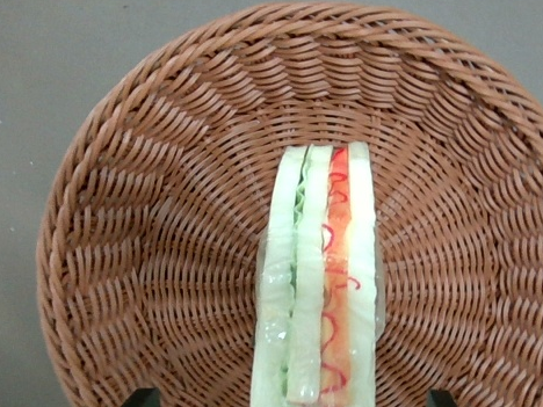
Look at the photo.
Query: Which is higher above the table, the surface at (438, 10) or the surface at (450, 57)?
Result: The surface at (450, 57)
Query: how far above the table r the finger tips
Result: Approx. 12.9 cm
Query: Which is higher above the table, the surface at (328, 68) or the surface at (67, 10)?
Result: The surface at (328, 68)
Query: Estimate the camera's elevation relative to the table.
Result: Approx. 28.2 cm
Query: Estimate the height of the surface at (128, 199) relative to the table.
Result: Approx. 2.6 cm
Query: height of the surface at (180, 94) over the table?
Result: Approx. 4.2 cm
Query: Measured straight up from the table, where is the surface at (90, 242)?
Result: Approx. 3.9 cm
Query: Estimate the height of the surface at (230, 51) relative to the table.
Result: Approx. 5.0 cm
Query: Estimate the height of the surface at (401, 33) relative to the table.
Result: Approx. 5.5 cm
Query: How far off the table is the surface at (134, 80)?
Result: Approx. 5.5 cm
